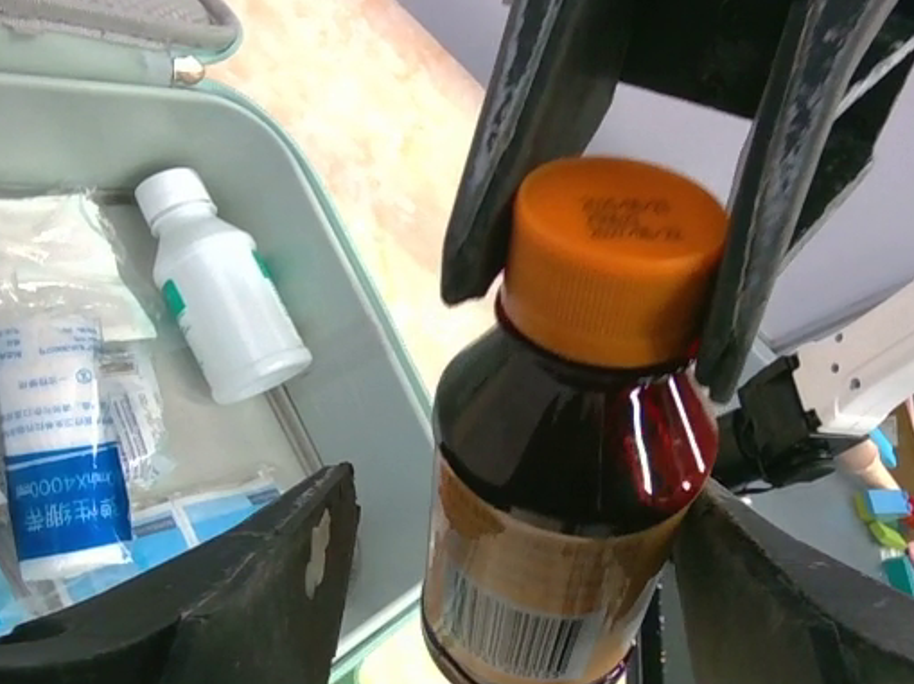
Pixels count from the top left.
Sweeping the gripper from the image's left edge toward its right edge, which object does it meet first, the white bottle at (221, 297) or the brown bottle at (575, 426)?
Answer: the white bottle
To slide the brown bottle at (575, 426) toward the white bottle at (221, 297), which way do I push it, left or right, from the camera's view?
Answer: left
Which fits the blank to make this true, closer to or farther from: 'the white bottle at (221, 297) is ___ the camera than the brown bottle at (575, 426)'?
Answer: farther from
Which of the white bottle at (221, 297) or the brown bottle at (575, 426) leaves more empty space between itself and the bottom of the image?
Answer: the white bottle
